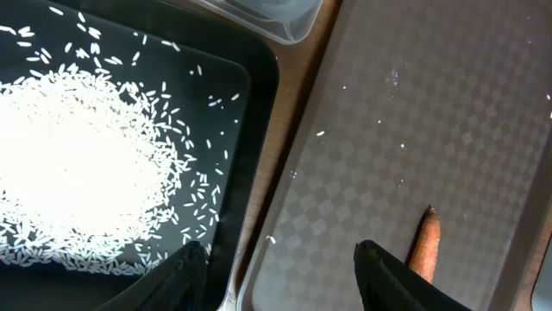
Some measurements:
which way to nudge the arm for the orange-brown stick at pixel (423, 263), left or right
Right
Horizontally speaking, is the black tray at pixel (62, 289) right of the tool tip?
No
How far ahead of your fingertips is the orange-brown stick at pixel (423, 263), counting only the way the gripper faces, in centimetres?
11 centimetres
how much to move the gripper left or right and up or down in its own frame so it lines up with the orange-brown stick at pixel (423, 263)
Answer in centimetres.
Right: 13 centimetres and down: 13 centimetres
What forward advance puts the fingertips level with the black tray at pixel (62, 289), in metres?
0.05 metres
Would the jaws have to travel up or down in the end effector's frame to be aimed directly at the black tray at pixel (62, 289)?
Down
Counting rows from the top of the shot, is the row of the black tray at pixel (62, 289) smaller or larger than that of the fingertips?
Larger
